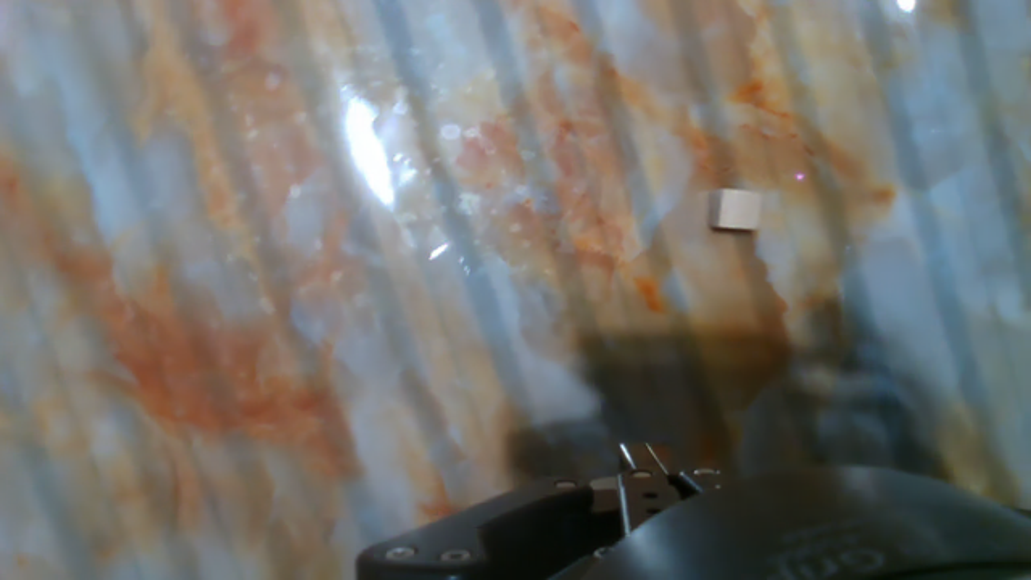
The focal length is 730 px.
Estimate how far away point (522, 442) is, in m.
0.368
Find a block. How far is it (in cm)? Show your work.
Position in the image: (737, 210)
Opposite edges: (734, 189), (734, 231)
Size in the image = 231 − 189 = 42 px
Real size ≈ 2.0 cm
Distance from the camera = focal length × real size ÷ size in the image = 730 × 2.0 ÷ 42 = 34.8 cm
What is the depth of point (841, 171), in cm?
36.9
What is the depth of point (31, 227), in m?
0.344
